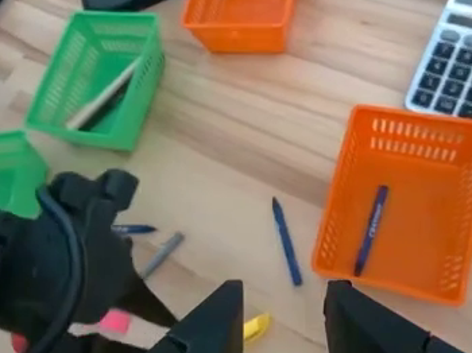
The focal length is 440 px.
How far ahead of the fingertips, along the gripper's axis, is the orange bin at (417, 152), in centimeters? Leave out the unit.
30.2
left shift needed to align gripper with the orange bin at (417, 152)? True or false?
false
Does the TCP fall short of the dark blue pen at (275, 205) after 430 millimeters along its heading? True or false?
false
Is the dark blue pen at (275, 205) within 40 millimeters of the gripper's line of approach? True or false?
false
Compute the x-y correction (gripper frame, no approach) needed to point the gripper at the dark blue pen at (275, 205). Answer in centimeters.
1.6 right / 7.6 down
